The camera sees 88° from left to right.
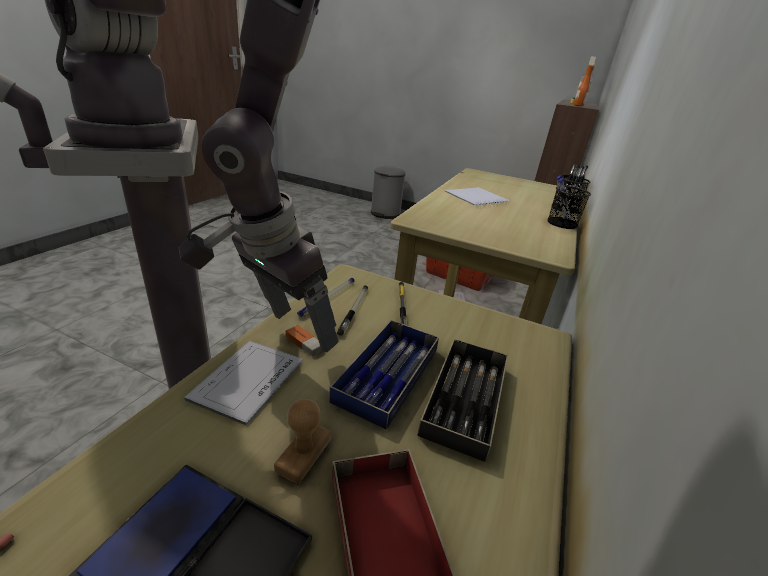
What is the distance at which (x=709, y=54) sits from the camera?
403mm

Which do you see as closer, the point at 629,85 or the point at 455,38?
the point at 629,85

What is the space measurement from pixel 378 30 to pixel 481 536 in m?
3.337

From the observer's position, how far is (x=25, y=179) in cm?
202.4

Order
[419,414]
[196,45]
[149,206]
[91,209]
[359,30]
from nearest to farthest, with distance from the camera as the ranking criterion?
[419,414] < [149,206] < [91,209] < [196,45] < [359,30]

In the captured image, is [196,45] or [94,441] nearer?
[94,441]

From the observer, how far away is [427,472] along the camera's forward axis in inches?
16.21

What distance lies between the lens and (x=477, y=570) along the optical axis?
33.6 cm

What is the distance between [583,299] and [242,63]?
3273mm

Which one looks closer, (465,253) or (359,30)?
(465,253)

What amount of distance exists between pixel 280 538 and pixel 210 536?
5.7 cm

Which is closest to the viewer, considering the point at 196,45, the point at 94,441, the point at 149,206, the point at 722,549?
the point at 722,549

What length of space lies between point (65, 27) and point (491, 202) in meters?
1.060

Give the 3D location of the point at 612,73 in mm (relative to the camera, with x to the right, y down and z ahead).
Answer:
(1162, -1091, 2014)

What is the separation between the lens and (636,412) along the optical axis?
298 millimetres

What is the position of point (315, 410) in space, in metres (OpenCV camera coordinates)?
(-0.065, 0.116, 0.376)

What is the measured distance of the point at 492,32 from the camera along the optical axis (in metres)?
2.639

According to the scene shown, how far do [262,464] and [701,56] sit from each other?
0.638m

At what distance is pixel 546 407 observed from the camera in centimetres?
51.0

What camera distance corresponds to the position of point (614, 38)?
239.5cm

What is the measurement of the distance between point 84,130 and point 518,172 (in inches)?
114.05

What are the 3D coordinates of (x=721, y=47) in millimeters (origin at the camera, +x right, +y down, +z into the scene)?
(317, -226, 371)

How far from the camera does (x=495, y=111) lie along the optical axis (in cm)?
283.0
